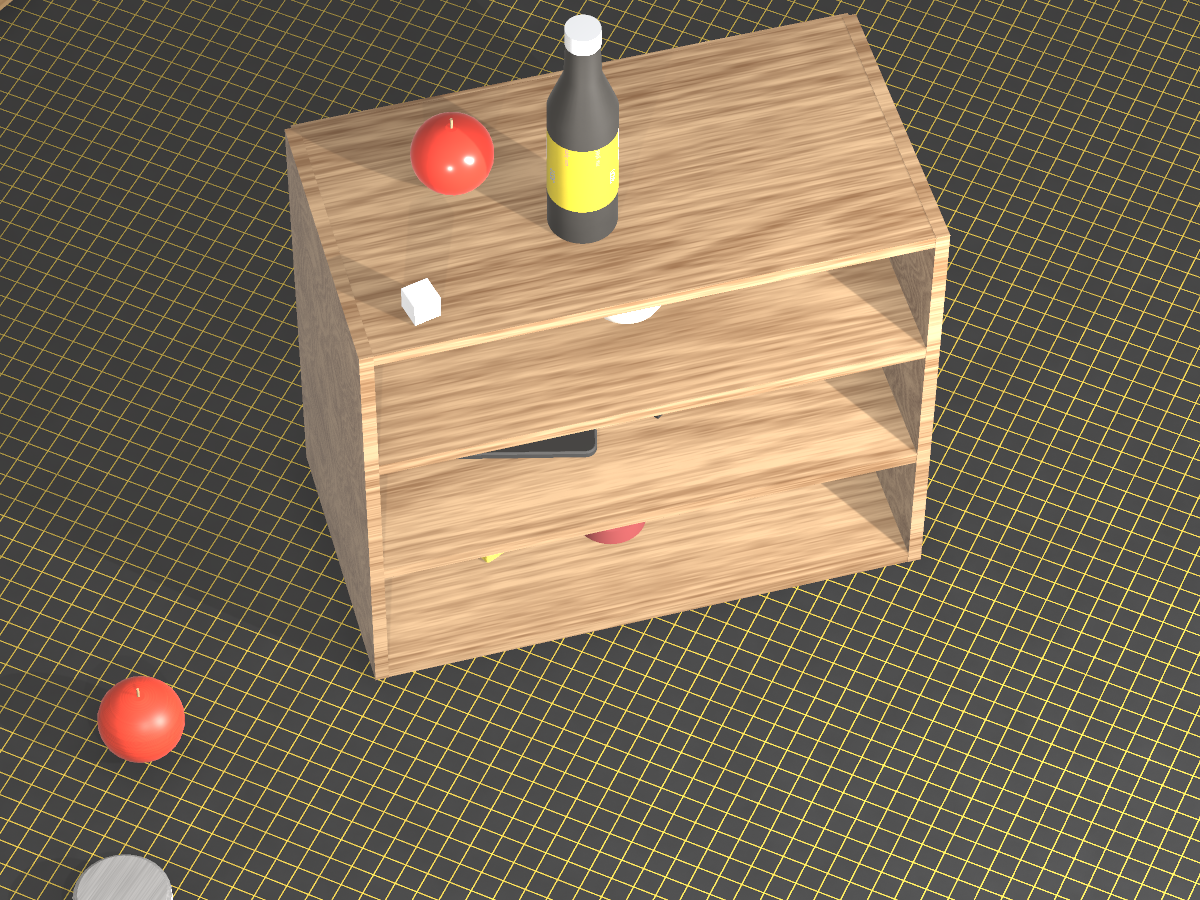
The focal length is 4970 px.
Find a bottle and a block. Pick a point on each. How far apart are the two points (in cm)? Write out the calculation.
Bottle: pixel (582, 140), depth ≈ 406.9 cm
Block: pixel (421, 301), depth ≈ 409.7 cm
Difference in the image plane ≈ 18.7 cm
Depth difference = 409.7 - 406.9 = 2.8 cm
Total distance = sqrt(difference in the image plane^2 + depth difference^2) = sqrt(18.7^2 + 2.8^2) = 18.9 cm
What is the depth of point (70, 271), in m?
4.739
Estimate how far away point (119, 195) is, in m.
4.800
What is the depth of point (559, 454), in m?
4.393
